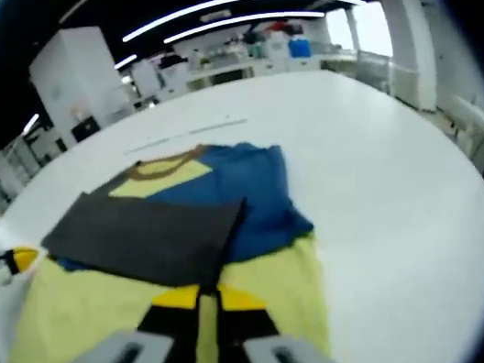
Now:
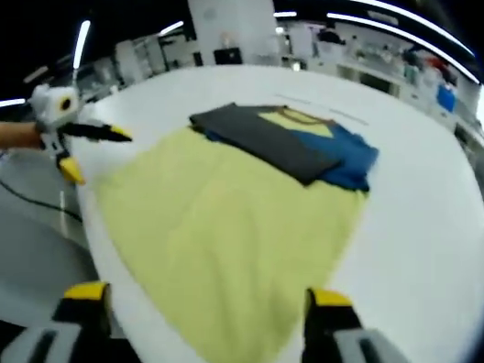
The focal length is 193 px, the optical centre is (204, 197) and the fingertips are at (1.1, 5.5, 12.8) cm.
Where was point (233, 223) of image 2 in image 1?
out of view
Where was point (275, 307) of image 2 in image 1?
out of view
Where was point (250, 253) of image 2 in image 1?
out of view
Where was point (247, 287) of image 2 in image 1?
out of view
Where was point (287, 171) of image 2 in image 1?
[173, 284]
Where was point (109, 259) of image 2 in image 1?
out of view
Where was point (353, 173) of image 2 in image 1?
[273, 214]
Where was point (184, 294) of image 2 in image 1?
out of view
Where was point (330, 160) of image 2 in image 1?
[228, 212]
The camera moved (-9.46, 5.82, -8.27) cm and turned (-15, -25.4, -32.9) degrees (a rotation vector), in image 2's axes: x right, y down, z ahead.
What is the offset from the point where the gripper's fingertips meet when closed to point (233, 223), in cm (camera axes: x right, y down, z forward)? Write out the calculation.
Match in image 1: out of view, so can't triangulate
Estimated depth: about 19.8 cm
Right of the camera = (x - centre x) * depth / focal length = (233 - 204) * 19.8 / 193 = 3.0 cm
Down from the camera = (y - centre y) * depth / focal length = (223 - 197) * 19.8 / 193 = 2.7 cm
Offset = (right, down, depth) - fingertips = (3.0, 2.7, 19.8) - (1.1, 5.5, 12.8) = (1.9, -2.8, 7.0) cm
Between the fingers? no
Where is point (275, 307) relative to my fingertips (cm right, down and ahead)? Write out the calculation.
Match in image 1: out of view, so can't triangulate
Estimated depth: about 12.7 cm
Right of the camera: about 5.7 cm
Down from the camera: about 8.7 cm
Offset = (right, down, depth) - fingertips = (5.7, 8.7, 12.7) - (1.1, 5.5, 12.8) = (4.6, 3.2, -0.1) cm
Between the fingers? no
